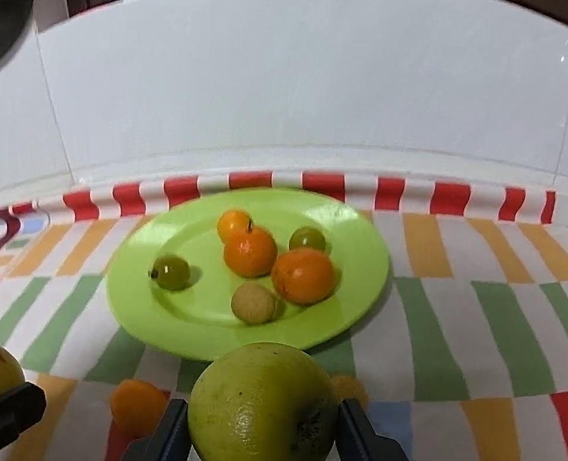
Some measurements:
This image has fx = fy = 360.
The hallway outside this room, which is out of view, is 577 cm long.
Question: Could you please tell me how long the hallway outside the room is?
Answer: The hallway is 577 cm long.

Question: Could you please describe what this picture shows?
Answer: A gripper holds a round yellow-green fruit in front of a green plate of small orange, green and brownish fruits, all on a colorful striped cloth.

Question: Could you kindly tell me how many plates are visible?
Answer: There is one plate.

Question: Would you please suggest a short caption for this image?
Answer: Gripper holding fruit near a plate

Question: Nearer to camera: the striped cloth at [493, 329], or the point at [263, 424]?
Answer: point at [263, 424]

